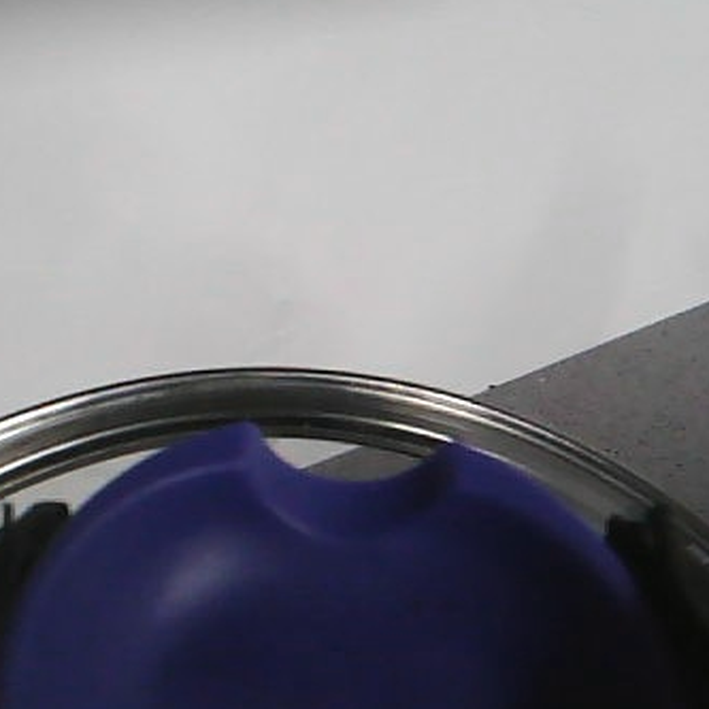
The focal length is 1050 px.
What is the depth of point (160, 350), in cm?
44.6
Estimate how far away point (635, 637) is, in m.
0.091
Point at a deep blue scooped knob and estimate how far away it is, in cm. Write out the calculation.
Location: (256, 648)
Edge pixels: (13, 631), (654, 631)
Span in the image = 654 - 13 = 641 px
Actual span: about 5.4 cm
Depth = focal length * actual span / span in the image = 1050 * 5.4 / 641 = 8.8 cm
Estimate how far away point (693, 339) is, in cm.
64.2
